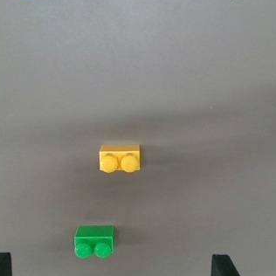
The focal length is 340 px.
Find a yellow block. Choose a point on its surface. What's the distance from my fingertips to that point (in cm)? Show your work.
Where the fingertips would meet: pixel (113, 261), depth ≈ 16.4 cm
Yellow block: pixel (120, 159), depth ≈ 51.7 cm
Forward = object depth − fingertip depth = 51.7 − 16.4 = 35.3 cm
Right of the fingertips ≈ -1.2 cm
Down from the fingertips ≈ -2.4 cm
Distance = √(forward² + right² + down²) = √(35.3² + (-1.2)² + (-2.4)²) = 35.4 cm
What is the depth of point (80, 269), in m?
0.603
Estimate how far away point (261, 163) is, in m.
0.564
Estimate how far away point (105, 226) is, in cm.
58.2
